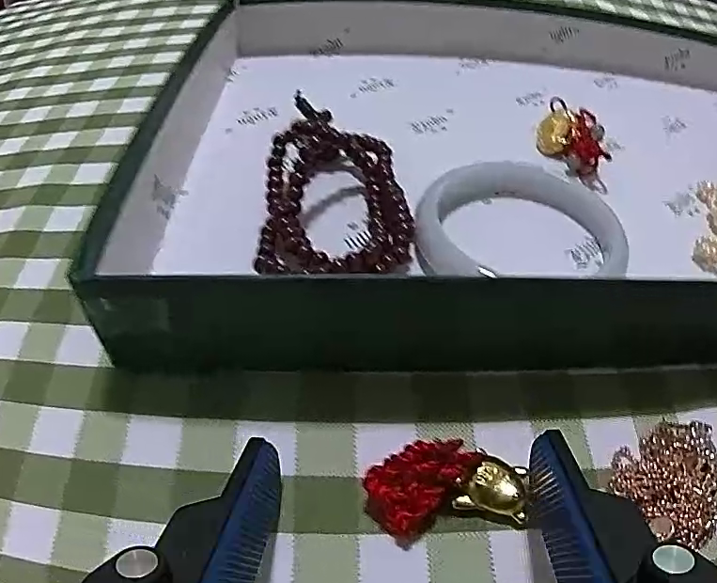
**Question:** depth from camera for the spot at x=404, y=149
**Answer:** 21.8 centimeters

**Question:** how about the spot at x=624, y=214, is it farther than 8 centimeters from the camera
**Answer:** yes

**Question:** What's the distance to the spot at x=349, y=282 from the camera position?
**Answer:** 11.9 centimeters

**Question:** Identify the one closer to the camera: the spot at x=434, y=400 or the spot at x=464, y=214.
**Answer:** the spot at x=434, y=400

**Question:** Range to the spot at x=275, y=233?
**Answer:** 17.0 centimeters

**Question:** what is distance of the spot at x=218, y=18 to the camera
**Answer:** 24.3 centimeters

